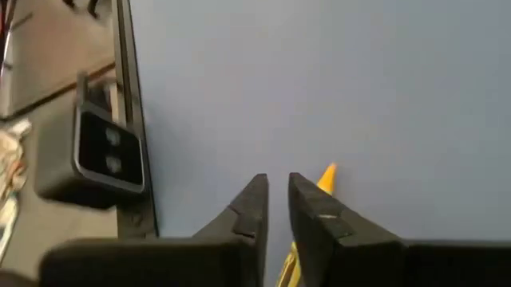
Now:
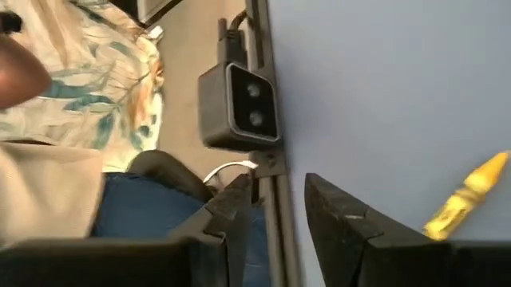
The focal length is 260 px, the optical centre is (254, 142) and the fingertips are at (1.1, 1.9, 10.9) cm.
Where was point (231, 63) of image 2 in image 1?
[85, 108]
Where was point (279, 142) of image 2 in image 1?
[145, 194]
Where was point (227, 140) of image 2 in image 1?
[72, 185]
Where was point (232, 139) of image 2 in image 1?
[80, 184]
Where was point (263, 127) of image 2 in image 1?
[123, 175]
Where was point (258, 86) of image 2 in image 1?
[119, 134]
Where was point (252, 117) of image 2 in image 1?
[108, 161]
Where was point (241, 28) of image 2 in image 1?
[108, 89]
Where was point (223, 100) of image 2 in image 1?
[69, 138]
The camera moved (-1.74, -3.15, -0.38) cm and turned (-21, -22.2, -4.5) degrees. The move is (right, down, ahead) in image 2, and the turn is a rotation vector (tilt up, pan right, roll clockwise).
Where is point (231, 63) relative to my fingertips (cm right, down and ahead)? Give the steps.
Match in image 1: (85, 108)
Lens distortion: small
With the camera's turn undone = (85, 108) rotated by (21, 22.2, 4.5) degrees = (200, 5)
Shift in y = 5 - 63 = -58 px
Pixels from centre = 5 - 142 = -137 px
Depth = (focal length · move down - pixels from centre · move ahead) / shift = (260 · (-3.15) - (-137) · (-0.38)) / (-58) = (-819 - 52.06) / (-58) = -871.06 / (-58) = 15.0 cm
Right of the camera = (x - centre x) · depth / focal length = (231 - 254) · 15.0 / 260 = -1.3 cm
Down from the camera = (y - centre y) · depth / focal length = (63 - 142) · 15.0 / 260 = -4.6 cm
Offset = (right, down, depth) - fingertips = (-1.3, -4.6, 15.0) - (1.1, 1.9, 10.9) = (-2.4, -6.5, 4.1) cm
Is that point where the fingertips would close? no
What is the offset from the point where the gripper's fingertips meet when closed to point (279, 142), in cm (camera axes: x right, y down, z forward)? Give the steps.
Match in image 1: (145, 194)
Lens distortion: small
With the camera's turn undone = (145, 194) rotated by (21, 22.2, 4.5) degrees = (253, 92)
Shift in y = 92 - 142 = -50 px
Pixels from centre = 92 - 142 = -50 px
Depth = (focal length · move down - pixels from centre · move ahead) / shift = (260 · (-3.15) - (-50) · (-0.38)) / (-50) = (-819 - 19) / (-50) = -838 / (-50) = 16.8 cm
Right of the camera = (x - centre x) · depth / focal length = (279 - 254) · 16.8 / 260 = 1.6 cm
Down from the camera = (y - centre y) · depth / focal length = (142 - 142) · 16.8 / 260 = 0.0 cm
Offset = (right, down, depth) - fingertips = (1.6, 0.0, 16.8) - (1.1, 1.9, 10.9) = (0.5, -1.9, 5.9) cm
Is that point where the fingertips would close? no
